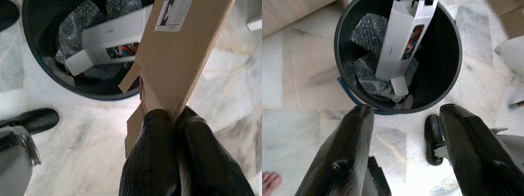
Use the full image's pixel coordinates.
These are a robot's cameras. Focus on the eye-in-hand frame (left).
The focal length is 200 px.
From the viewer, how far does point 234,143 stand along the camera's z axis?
2.880 ft

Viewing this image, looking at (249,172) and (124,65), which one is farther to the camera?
(249,172)

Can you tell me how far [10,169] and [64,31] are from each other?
424 millimetres

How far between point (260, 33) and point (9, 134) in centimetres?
99.7

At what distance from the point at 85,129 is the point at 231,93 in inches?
24.49

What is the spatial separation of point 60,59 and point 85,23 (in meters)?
0.122

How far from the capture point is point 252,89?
88.2 cm

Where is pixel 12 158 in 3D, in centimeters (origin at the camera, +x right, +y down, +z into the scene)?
(-14.9, 7.7, 25.9)

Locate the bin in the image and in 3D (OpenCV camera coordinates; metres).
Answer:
[69,47], at (-0.173, -0.142, 0.577)

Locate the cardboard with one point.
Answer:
(189, 46)

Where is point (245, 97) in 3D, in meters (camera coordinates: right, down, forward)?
(0.505, -0.001, 0.874)

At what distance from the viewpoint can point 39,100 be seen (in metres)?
0.610

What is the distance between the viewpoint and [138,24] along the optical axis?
1.355ft

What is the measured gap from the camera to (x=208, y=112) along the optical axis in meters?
0.826

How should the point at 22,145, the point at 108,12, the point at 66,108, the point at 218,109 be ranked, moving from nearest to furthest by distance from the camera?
the point at 22,145, the point at 108,12, the point at 66,108, the point at 218,109

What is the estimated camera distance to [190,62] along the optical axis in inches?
3.19

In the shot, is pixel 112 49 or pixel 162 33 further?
pixel 112 49

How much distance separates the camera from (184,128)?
0.235 feet

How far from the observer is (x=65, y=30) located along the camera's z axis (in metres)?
0.571
